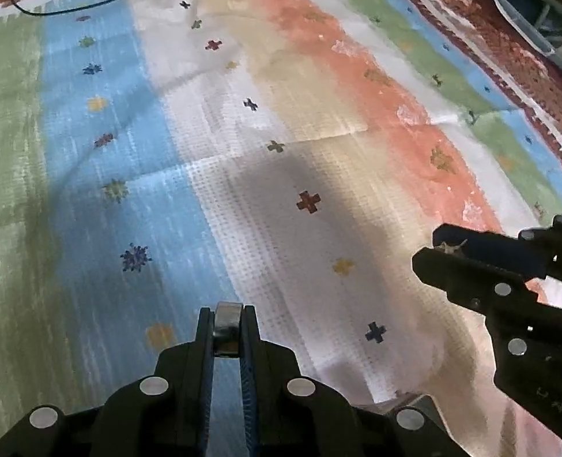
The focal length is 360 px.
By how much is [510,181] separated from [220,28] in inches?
16.22

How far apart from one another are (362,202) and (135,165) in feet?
0.624

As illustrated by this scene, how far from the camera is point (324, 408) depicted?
0.070 meters

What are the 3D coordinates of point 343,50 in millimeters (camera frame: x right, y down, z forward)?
(89, -232, 423)

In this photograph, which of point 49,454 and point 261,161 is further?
point 261,161

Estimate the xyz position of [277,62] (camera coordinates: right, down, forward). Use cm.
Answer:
(0.1, -18.6, 36.9)

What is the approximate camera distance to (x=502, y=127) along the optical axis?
452 mm

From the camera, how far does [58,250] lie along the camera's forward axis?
0.216 meters

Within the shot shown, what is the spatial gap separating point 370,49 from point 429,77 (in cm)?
9.7

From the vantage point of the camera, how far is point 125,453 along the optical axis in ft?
0.167

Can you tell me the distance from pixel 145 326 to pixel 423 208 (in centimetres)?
25.9

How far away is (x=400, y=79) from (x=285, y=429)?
18.01 inches

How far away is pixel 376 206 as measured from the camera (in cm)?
29.9

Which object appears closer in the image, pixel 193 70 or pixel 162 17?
pixel 193 70

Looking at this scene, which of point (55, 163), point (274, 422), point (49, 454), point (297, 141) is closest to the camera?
point (49, 454)

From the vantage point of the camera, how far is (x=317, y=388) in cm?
7.7

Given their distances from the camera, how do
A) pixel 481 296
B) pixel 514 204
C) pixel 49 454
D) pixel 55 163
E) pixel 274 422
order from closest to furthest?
pixel 49 454
pixel 274 422
pixel 481 296
pixel 55 163
pixel 514 204

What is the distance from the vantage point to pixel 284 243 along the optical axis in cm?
26.1

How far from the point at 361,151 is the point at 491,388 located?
24.5 centimetres

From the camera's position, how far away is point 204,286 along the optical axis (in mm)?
232

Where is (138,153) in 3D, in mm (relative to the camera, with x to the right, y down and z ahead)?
(-115, -62, 268)

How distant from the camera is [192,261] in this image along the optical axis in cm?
23.8

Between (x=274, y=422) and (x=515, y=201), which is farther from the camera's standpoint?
(x=515, y=201)
